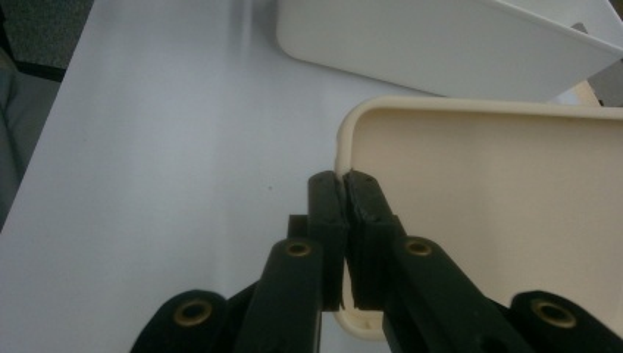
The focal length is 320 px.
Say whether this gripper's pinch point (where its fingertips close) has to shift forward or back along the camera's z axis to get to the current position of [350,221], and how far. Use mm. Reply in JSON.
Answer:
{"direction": "back", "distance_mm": 32}

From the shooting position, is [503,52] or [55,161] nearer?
[55,161]

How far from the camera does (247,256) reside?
177 mm

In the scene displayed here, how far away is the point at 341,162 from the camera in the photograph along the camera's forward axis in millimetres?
96

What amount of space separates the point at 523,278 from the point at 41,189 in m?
0.217

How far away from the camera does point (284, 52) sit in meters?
0.241

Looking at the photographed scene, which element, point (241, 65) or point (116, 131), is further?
point (241, 65)

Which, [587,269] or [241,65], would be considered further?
[241,65]

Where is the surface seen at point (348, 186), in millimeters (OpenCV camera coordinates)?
(11, 3, 89)

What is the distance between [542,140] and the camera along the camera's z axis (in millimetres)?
108

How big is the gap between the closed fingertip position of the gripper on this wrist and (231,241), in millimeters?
89

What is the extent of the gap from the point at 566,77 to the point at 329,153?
0.679 feet

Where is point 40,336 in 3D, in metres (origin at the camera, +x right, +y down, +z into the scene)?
(-0.115, 0.068, 0.136)

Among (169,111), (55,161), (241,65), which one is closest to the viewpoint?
(55,161)

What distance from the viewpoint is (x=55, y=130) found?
0.560 ft

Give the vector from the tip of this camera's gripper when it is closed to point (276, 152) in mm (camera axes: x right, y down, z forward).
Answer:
(-31, -22, 97)

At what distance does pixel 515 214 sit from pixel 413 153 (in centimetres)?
4.5

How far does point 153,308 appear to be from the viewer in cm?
15.3

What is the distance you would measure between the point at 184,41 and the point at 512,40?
0.750 feet

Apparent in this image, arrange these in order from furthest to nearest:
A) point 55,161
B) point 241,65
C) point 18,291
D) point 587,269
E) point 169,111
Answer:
point 241,65 > point 169,111 > point 55,161 > point 18,291 > point 587,269

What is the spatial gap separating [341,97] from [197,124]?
0.110 m

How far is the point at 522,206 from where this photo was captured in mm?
113

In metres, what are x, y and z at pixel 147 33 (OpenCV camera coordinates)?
(-0.110, -0.096, 0.213)

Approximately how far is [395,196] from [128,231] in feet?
0.445

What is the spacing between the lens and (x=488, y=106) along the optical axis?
94 mm

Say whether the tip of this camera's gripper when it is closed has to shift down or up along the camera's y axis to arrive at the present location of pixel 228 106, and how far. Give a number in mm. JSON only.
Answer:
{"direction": "up", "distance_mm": 53}

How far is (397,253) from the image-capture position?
0.065 meters
